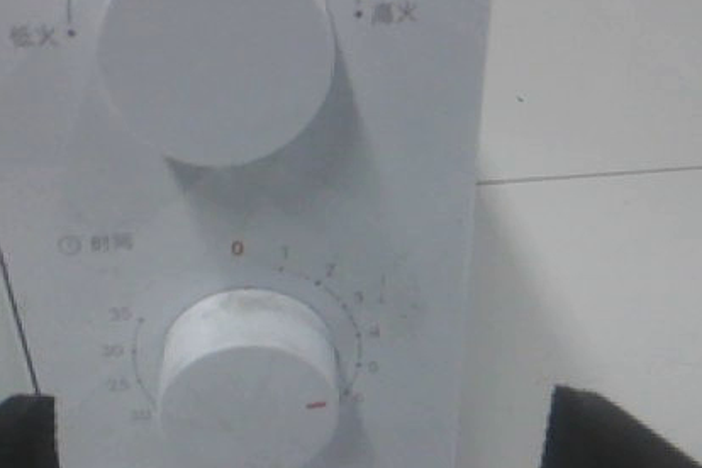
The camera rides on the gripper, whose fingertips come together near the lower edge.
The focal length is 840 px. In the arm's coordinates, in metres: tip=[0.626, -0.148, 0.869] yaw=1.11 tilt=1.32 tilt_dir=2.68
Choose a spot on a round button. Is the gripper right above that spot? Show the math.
Round button: pixel (217, 41)
Going straight down, the gripper lands: below the image
Error right in the image ≈ -0.012 m
Error up in the image ≈ 0.041 m
Image right, in the arm's axes = (cos(yaw), sin(yaw)) = (cos(1.11), sin(1.11)) = (0.445, 0.896)
Image up, in the arm's axes = (-sin(yaw), cos(yaw)) = (-0.896, 0.445)
Move = error right × image right + error up × image up = -0.012 × (0.445, 0.896) + 0.041 × (-0.896, 0.445) = (-0.042, 0.007) m
Target = tip + move = (0.626, -0.148) + (-0.042, 0.007) = (0.584, -0.141) m
Distance to move = √((-0.042)² + 0.007²) = 0.043 m
Lined up (within 0.02 m)? 0.043 ≥ 0.02, so no
